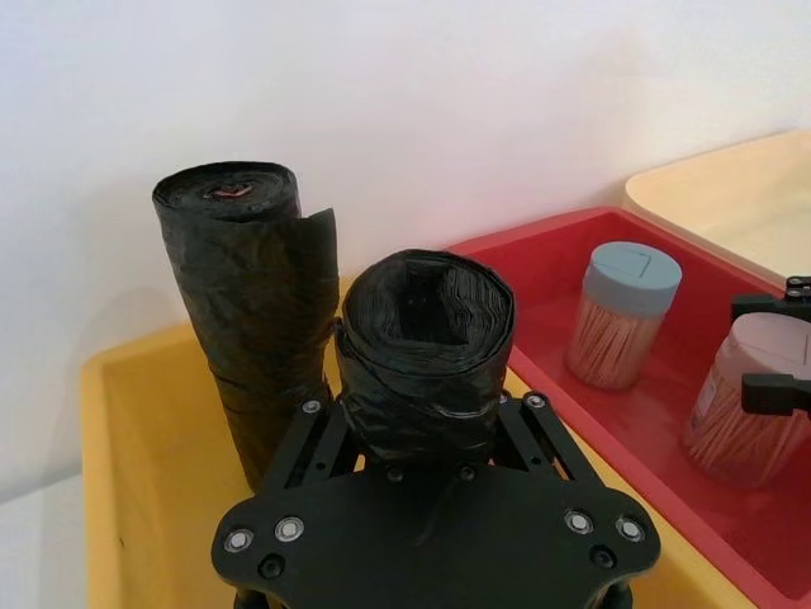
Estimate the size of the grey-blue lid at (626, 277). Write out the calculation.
Actual size ≈ 4.6 cm
Edge pixels: (589, 266), (675, 293)
Apparent size = √((675 − 589)² + (293 − 266)²) = 90 px
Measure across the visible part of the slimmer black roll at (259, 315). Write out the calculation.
Actual size ≈ 5.4 cm
Edge pixels: (198, 337), (337, 287)
Apparent size = √((337 − 198)² + (337 − 287)²) = 148 px
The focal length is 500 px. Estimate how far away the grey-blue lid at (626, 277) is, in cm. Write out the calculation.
Depth = focal length × actual size ÷ apparent size = 500 × 4.6 ÷ 90 = 25.6 cm
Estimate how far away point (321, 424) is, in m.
0.143
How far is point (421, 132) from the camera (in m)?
0.289
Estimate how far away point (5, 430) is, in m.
0.239
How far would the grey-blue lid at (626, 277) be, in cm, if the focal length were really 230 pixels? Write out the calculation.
Depth = focal length × actual size ÷ apparent size = 230 × 4.6 ÷ 90 = 11.8 cm
